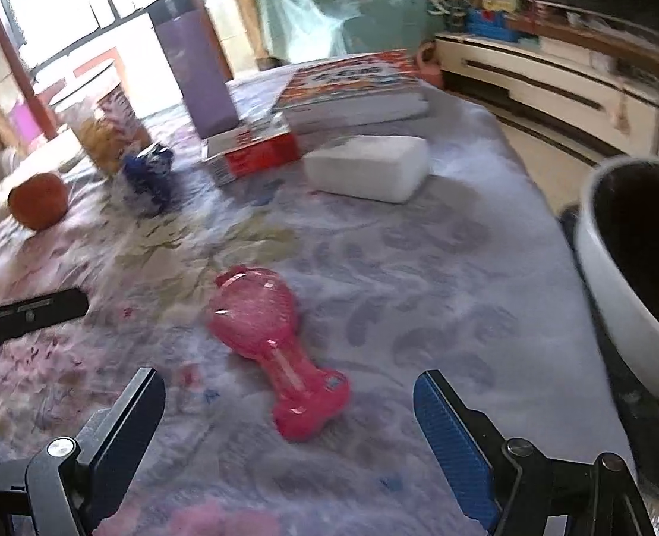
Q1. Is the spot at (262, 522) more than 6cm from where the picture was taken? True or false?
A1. True

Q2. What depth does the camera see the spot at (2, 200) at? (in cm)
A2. About 108.3cm

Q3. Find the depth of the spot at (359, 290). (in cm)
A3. About 18.8cm

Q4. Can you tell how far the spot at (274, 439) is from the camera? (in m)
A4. About 0.140m

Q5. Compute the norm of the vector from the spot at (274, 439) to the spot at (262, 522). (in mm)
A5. About 37mm

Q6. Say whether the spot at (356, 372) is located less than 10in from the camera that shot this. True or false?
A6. True

